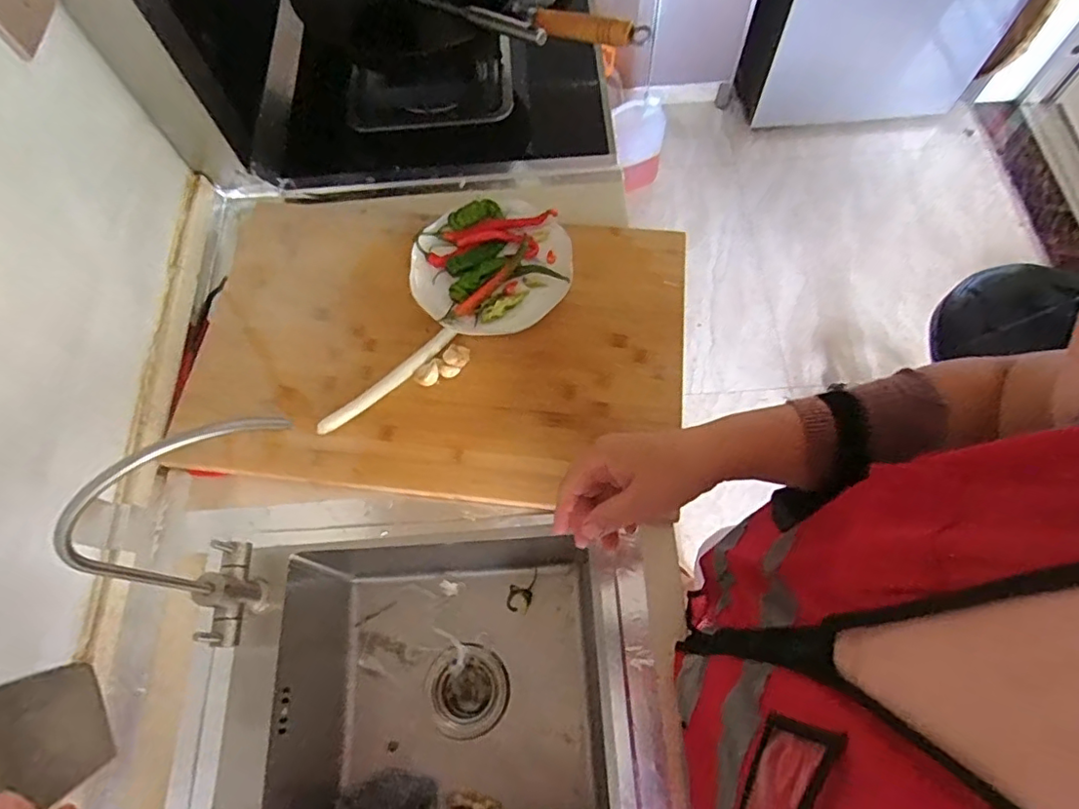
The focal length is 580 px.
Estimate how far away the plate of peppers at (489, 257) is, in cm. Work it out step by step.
Endpoints: (409, 267), (573, 267)
Real size: about 21.0 cm
Apparent size = 573 - 409 = 164 px
Depth = focal length * real size / apparent size = 580 * 21.0 / 164 = 74.3 cm
